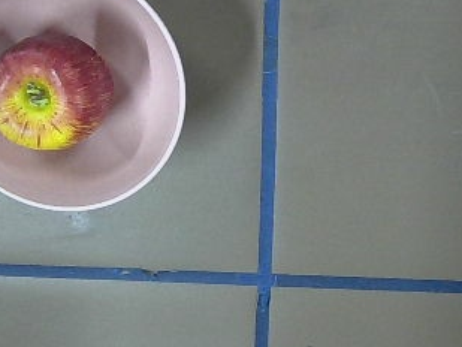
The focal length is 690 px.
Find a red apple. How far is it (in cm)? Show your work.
Position in the image: (50, 87)
Opposite edges: (4, 136), (92, 48)
Apparent span = √((92 - 4)² + (136 - 48)²) = 124 px
Real span ≈ 7.5 cm
Depth = focal length × real span / apparent span = 690 × 7.5 / 124 = 41.7 cm
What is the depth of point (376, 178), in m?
0.48
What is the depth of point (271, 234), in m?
0.50
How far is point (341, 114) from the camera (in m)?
0.47
